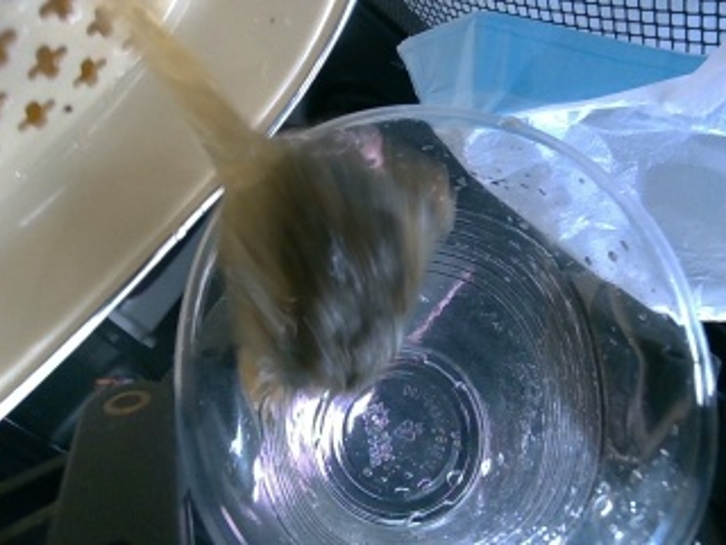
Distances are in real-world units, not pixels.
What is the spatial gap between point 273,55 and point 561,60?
0.247 ft

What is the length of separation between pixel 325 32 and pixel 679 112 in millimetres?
81

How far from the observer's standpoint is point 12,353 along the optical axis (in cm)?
10.6

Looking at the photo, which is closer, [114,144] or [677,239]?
[114,144]

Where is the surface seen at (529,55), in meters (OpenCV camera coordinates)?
(0.046, -0.059, 0.133)

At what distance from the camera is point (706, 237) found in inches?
5.21

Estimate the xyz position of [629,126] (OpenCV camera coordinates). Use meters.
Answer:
(0.066, -0.036, 0.120)

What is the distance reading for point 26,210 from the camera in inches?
4.22

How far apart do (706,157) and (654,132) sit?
14 millimetres

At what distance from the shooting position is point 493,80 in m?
0.134

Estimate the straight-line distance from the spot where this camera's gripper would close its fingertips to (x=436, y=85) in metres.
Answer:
0.078

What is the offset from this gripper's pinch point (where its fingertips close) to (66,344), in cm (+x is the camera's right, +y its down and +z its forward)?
(-7.8, 1.0, 0.0)

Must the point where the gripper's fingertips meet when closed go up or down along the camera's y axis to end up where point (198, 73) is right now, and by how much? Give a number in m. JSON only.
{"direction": "up", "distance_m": 0.052}

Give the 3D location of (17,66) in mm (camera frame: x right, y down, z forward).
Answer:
(-62, -37, 89)

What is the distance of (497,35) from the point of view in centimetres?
13.8

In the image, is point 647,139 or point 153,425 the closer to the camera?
point 153,425

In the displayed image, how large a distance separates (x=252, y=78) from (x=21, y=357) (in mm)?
80

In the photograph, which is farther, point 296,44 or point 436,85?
point 436,85

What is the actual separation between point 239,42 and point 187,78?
0.015 m

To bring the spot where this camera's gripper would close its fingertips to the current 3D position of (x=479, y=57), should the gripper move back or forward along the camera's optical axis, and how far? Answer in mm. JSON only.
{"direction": "forward", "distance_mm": 29}

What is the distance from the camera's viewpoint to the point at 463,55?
5.67 inches

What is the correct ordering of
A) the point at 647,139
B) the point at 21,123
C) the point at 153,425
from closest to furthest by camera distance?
the point at 153,425 < the point at 21,123 < the point at 647,139

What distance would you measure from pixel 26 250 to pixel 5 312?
14 millimetres

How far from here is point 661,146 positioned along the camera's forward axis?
12.1 centimetres

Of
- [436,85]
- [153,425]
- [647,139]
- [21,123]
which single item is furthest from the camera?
[436,85]

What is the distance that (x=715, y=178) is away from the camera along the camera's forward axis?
0.120 m

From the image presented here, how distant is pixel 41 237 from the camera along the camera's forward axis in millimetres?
109
